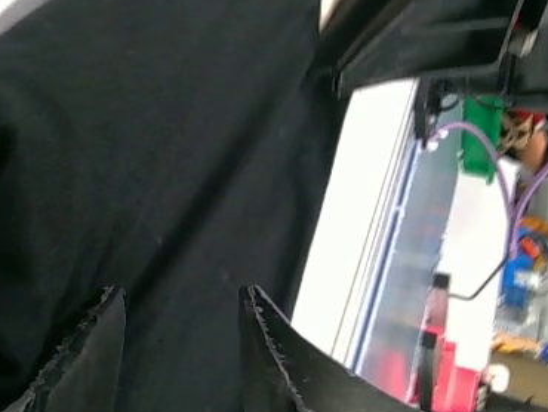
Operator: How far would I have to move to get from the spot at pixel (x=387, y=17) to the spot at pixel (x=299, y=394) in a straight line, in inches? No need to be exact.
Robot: It's about 8 in.
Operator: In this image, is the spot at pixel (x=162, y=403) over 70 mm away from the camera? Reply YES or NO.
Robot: YES
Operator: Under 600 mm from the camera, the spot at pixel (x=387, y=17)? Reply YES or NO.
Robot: YES
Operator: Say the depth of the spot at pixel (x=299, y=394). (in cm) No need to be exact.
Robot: Looks like 8 cm.
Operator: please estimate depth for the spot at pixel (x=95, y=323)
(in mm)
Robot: It's 112 mm away.
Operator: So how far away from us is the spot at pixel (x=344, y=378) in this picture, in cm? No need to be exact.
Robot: Approximately 9 cm.
